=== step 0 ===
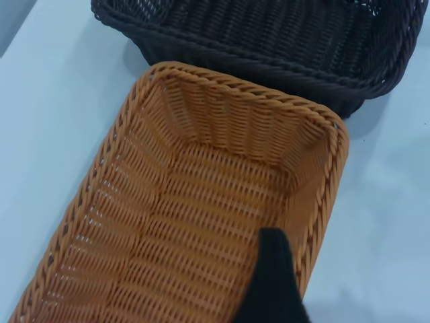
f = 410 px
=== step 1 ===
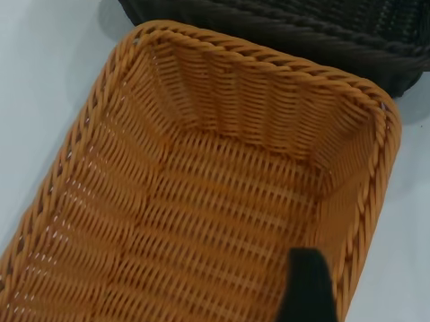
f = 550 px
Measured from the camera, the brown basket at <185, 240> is 16.1 in away.
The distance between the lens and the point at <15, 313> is 13.2 in.
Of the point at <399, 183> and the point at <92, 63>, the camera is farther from the point at <92, 63>.
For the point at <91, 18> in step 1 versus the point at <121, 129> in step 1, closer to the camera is the point at <121, 129> in step 1.
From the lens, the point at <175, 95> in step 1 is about 16.5 in away.
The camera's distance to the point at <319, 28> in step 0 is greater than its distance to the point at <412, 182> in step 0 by 3.7 in.
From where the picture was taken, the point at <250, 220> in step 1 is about 16.1 in away.
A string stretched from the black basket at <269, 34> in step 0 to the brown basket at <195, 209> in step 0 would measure 9.6 in.
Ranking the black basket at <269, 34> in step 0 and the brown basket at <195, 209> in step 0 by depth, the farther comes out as the black basket.
